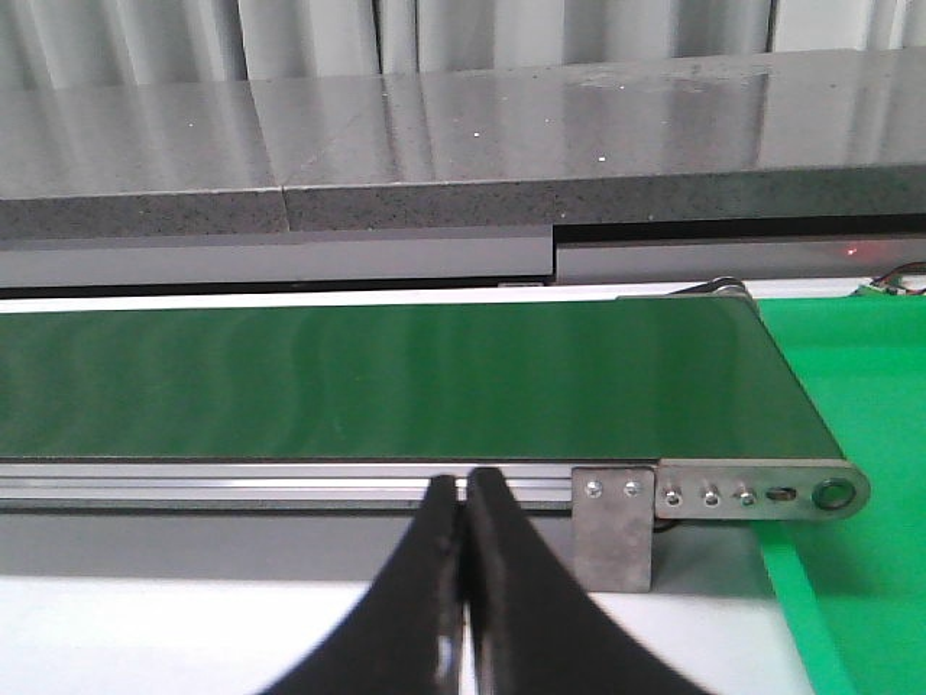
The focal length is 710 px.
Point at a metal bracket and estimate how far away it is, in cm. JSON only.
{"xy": [612, 498], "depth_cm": 30.0}
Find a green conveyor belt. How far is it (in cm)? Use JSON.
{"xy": [854, 594], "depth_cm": 30.8}
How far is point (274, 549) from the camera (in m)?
0.369
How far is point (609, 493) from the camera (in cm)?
29.9
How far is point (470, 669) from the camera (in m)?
0.096
